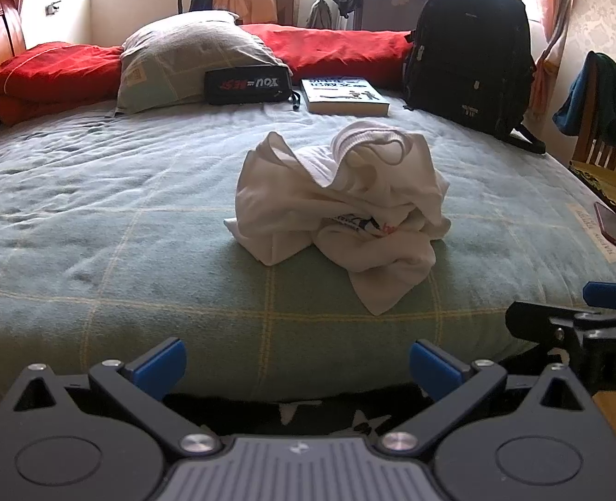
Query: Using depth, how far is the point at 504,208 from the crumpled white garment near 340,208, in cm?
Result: around 31.5 centimeters
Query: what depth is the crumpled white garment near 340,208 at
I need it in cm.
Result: around 29.3 centimeters
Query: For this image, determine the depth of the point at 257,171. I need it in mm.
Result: around 312 millimeters
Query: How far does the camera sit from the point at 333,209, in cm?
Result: around 29.4 centimeters
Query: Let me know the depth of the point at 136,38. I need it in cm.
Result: around 89.4 centimeters
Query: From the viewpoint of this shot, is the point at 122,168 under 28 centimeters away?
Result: no
